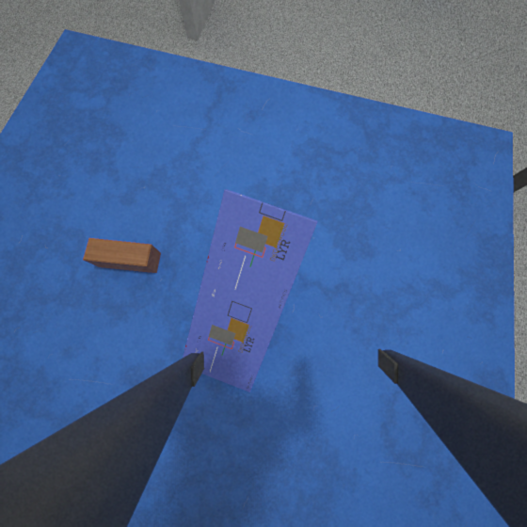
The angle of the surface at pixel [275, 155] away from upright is 90 degrees.
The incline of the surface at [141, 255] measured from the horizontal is 1 degree.
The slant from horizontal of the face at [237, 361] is 37 degrees.
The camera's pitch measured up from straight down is 15 degrees.
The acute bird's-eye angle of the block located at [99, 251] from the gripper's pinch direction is 6 degrees.
